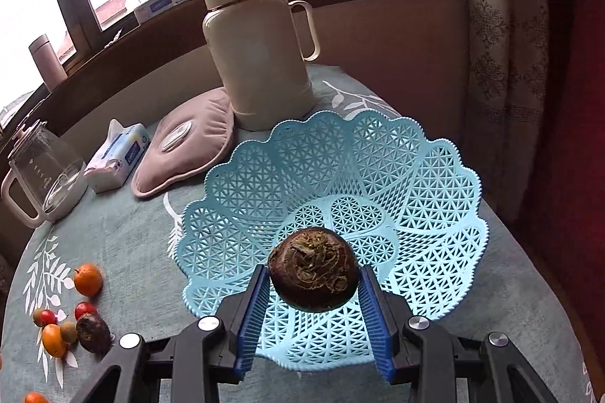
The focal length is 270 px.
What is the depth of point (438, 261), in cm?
16.1
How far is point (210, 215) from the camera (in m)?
0.213
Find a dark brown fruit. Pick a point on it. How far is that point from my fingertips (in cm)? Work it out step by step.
Where the fingertips would meet: at (313, 279), depth ≈ 12.9 cm
Dark brown fruit: at (313, 274), depth ≈ 10.4 cm
Ahead = object depth − fingertip depth = 10.4 − 12.9 = -2.5 cm
Right of the fingertips ≈ 0.0 cm
Down from the fingertips ≈ -0.9 cm
Distance = √(ahead² + right² + down²) = √((-2.5)² + 0.0² + (-0.9)²) = 2.7 cm
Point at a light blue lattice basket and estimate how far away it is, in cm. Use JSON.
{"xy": [425, 189], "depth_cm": 19.9}
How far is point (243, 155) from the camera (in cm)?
23.9
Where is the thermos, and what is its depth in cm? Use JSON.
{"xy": [262, 48], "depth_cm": 28.9}
